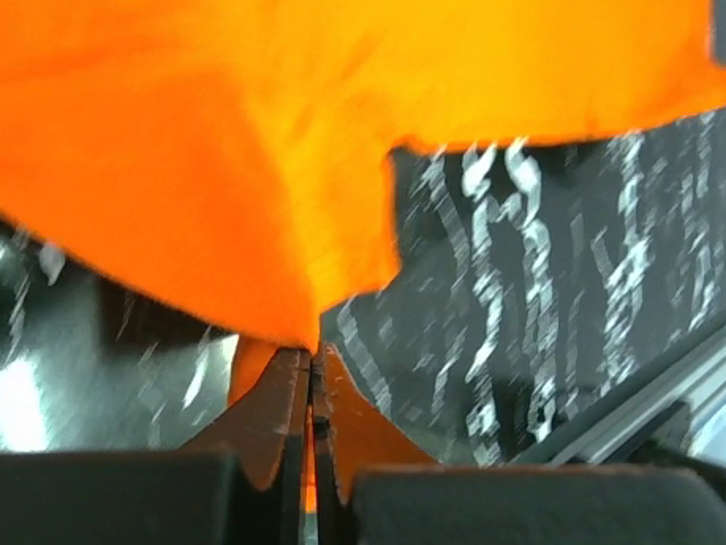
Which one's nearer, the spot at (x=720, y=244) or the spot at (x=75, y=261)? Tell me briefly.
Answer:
Closer: the spot at (x=75, y=261)
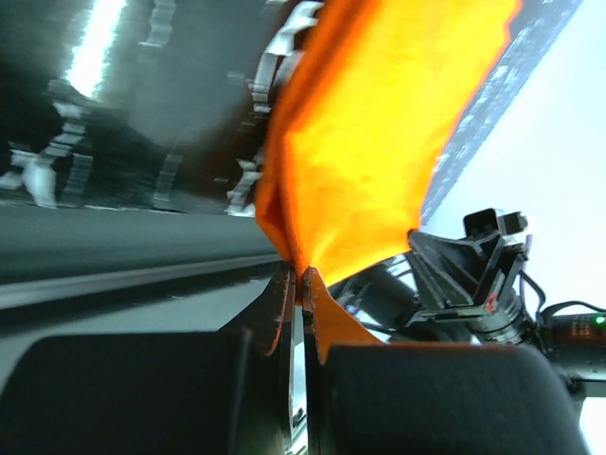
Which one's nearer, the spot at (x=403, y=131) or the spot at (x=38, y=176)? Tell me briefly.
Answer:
Closer: the spot at (x=38, y=176)
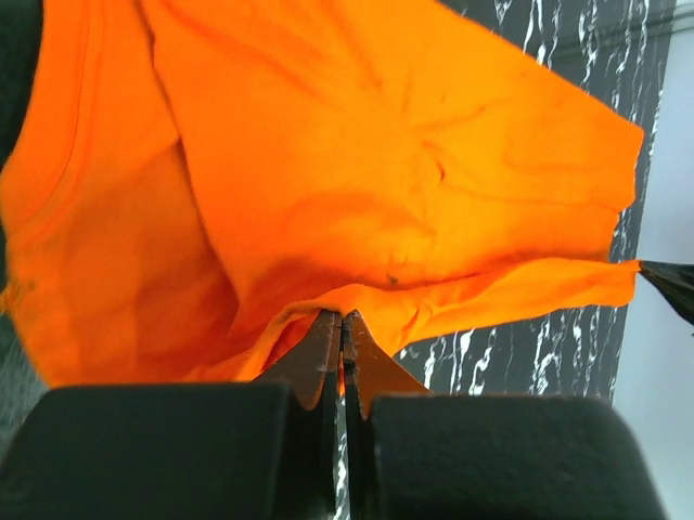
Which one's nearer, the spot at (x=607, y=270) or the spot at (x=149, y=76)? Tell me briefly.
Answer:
Closer: the spot at (x=149, y=76)
